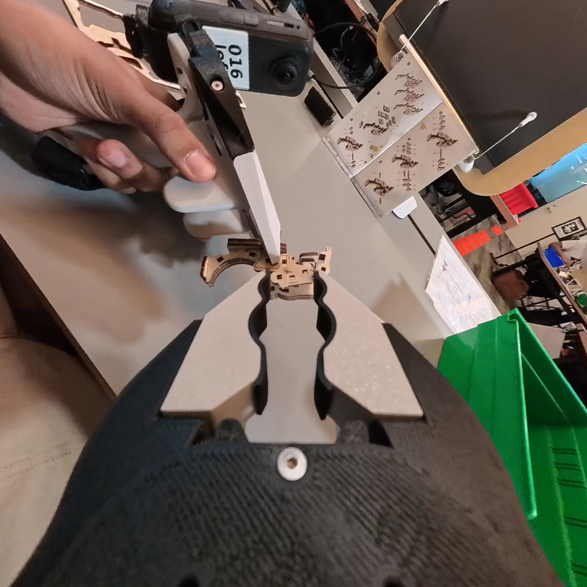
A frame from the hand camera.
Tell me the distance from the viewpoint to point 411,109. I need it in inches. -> 15.1in
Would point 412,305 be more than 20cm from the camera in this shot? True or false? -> true
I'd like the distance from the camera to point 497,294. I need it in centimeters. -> 360.5cm
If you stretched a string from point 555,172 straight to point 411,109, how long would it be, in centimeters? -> 635.6cm
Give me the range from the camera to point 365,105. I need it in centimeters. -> 40.3cm
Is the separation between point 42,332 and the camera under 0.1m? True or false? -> false
